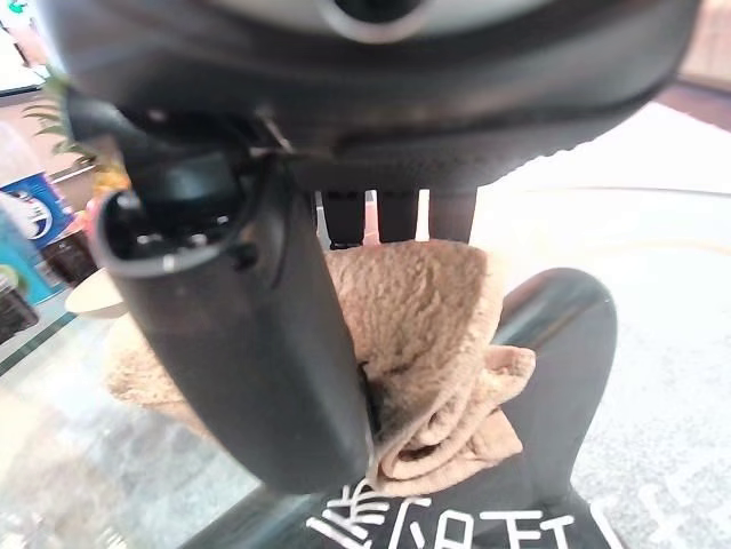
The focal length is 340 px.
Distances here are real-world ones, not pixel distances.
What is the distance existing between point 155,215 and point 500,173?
63mm

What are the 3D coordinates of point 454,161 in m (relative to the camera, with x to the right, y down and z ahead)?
(0.016, -0.022, 0.061)

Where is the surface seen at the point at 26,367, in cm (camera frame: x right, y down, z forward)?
(-32.2, 7.6, 32.0)

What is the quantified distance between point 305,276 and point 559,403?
0.372 ft

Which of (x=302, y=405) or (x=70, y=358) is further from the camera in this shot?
(x=70, y=358)

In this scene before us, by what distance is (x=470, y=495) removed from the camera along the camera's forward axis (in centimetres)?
10.9

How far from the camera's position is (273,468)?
75mm

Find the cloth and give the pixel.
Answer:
(428, 344)

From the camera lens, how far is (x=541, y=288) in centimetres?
15.9

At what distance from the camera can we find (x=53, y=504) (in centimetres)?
18.0

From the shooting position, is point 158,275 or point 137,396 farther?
point 137,396

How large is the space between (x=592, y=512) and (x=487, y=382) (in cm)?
4.3

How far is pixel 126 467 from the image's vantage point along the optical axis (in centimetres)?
18.6

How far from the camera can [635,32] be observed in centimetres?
4.3

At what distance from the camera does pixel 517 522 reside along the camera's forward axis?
0.10 metres

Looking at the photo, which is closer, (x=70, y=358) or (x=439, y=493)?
(x=439, y=493)

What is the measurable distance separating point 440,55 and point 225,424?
0.233ft

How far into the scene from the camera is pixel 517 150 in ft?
0.19
